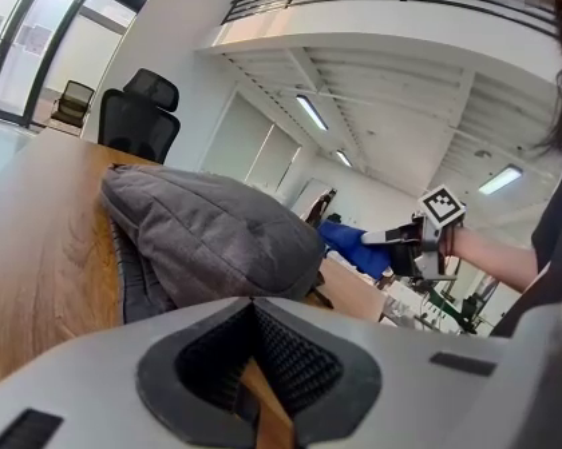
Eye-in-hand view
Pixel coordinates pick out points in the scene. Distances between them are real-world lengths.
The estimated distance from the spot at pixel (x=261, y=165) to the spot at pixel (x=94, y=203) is 473.9 cm.
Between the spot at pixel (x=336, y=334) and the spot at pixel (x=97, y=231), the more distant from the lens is the spot at pixel (x=97, y=231).
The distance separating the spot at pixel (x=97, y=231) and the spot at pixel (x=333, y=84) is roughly 338.7 cm.
